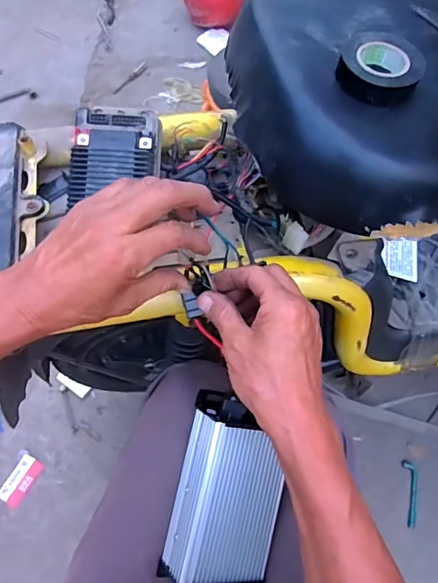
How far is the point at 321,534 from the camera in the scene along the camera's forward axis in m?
0.31

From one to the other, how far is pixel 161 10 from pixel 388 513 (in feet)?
5.44

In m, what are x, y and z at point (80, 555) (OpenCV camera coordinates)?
(-0.142, 0.271, 0.472)

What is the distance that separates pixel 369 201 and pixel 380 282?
19.1 centimetres

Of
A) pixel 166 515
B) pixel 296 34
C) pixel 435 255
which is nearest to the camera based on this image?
pixel 296 34

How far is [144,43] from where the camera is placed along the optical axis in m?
1.55

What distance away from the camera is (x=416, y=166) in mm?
331

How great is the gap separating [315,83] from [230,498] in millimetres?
368

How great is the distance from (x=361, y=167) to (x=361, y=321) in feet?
0.85

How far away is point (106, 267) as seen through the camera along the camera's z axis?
31.3cm

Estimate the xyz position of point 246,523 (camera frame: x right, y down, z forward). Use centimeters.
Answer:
(2.7, 22.2, 44.0)

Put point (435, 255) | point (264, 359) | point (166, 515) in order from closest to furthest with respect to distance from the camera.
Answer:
point (264, 359) < point (166, 515) < point (435, 255)

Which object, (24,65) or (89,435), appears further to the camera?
(24,65)

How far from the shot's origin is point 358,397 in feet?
3.01

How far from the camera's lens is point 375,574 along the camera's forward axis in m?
0.29

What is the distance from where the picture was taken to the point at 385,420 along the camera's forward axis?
2.963ft

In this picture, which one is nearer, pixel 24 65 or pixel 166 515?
pixel 166 515

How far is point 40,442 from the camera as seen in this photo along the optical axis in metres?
0.92

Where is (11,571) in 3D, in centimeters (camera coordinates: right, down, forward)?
(-37.4, 50.5, 82.8)

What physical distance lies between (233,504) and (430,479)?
58.5 centimetres

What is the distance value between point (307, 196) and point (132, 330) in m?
0.43

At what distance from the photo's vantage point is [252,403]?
1.094 ft

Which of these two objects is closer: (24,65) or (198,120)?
(198,120)
